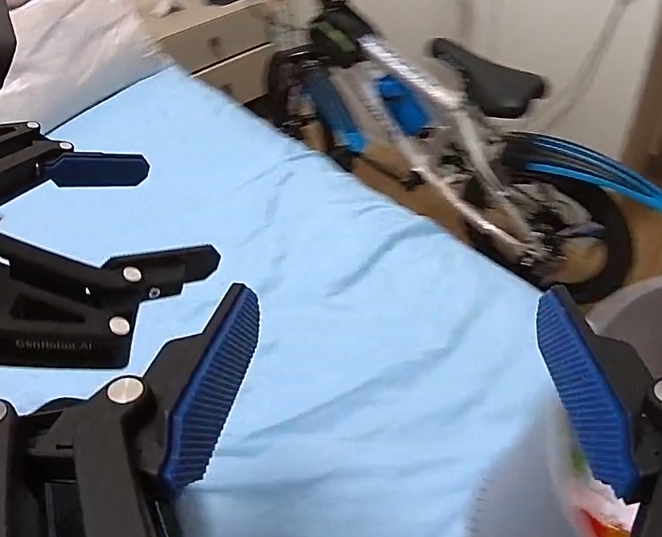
### What depth does the camera see pixel column 104, row 9 at? Use centimetres.
96.7

### pixel column 247, row 182 or pixel column 7, row 262 nearer to camera
pixel column 7, row 262

### What's the as-the-crow-flies distance from pixel column 215, row 378 to pixel column 247, row 182? Use centimetres.
74.0

### Pixel column 298, row 351 farther than pixel column 215, row 378 by? Use centimetres.
48.6

### Tell which is farther away: pixel column 226, row 390 or pixel column 426, row 249.
pixel column 426, row 249

